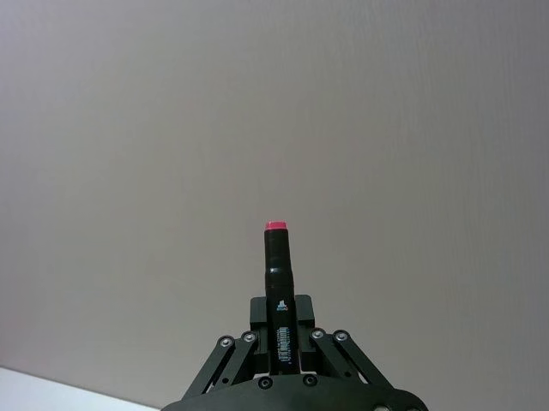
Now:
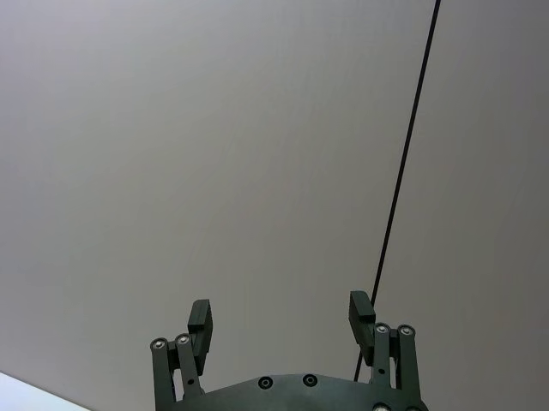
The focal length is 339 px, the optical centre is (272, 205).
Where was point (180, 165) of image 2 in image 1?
[251, 48]
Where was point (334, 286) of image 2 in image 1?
out of view
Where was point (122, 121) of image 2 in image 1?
[150, 32]
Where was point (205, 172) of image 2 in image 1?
[294, 36]
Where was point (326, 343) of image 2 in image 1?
out of view
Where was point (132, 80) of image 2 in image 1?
out of view
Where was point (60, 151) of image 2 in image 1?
[98, 121]
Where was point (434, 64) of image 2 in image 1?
out of view
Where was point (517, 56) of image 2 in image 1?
out of view
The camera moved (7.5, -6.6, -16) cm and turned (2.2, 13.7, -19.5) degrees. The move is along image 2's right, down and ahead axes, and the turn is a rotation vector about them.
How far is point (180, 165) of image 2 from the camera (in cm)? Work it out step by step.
In image 1: (251, 48)
Lens distortion: small
Without the rotation = (251, 48) rotated by (-2.2, -13.7, 19.5) degrees = (223, 48)
Shift in y = 48 - 165 = -117 px
Pixels from centre = 48 - 205 = -157 px
Depth = (focal length * move down - pixels from centre * move ahead) / shift = (339 * (-6.6) - (-157) * (-16)) / (-117) = (-2237.4 - 2512) / (-117) = -4749.4 / (-117) = 40.6 cm
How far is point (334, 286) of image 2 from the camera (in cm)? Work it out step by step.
In image 1: out of view, so can't triangulate
Depth: about 36.7 cm
